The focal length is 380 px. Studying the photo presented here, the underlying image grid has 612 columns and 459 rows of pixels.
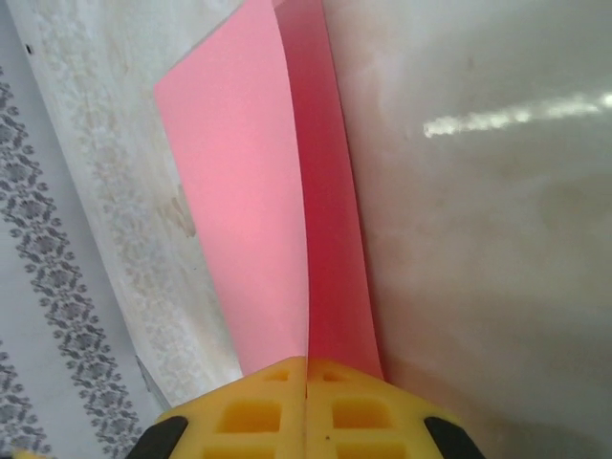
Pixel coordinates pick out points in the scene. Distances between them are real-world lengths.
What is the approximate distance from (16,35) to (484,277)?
713 millimetres

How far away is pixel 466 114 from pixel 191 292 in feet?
0.614

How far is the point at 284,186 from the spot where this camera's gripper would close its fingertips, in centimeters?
4.8

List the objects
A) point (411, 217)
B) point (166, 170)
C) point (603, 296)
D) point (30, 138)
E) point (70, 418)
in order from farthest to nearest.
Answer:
1. point (70, 418)
2. point (30, 138)
3. point (166, 170)
4. point (411, 217)
5. point (603, 296)

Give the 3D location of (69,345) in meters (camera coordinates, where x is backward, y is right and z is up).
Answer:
(-0.622, -0.396, -0.187)

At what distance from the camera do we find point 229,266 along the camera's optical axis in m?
0.145

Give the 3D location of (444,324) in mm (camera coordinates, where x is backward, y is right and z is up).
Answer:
(-72, 27, -18)

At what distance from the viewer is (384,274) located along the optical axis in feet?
0.266

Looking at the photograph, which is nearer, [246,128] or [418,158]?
[418,158]

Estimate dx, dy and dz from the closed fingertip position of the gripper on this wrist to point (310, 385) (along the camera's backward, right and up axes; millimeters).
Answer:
(19, 0, 5)

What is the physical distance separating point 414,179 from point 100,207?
0.421m

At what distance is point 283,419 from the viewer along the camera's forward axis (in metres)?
0.063

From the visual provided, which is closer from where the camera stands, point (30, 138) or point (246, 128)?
point (246, 128)

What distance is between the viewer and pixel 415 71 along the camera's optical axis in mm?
61

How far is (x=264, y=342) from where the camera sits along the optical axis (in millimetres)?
141

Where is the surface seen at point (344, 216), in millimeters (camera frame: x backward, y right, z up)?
(-83, 8, 4)

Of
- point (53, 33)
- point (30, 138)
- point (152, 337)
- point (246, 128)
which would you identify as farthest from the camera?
point (30, 138)

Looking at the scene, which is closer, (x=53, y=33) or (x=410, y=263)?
(x=410, y=263)

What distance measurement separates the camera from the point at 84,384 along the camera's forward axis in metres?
0.639

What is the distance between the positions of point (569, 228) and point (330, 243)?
0.156 ft

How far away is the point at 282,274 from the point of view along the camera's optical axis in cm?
11.2

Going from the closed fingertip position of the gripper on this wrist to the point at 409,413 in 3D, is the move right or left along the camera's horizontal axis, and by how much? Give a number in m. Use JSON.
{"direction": "right", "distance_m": 0.017}

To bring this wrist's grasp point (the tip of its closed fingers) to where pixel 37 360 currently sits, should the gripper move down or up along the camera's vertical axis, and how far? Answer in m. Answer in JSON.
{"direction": "down", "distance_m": 0.169}

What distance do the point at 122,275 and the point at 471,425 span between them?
450mm

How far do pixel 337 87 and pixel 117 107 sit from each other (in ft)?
0.613

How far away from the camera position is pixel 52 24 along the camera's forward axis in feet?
0.968

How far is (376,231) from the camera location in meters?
0.079
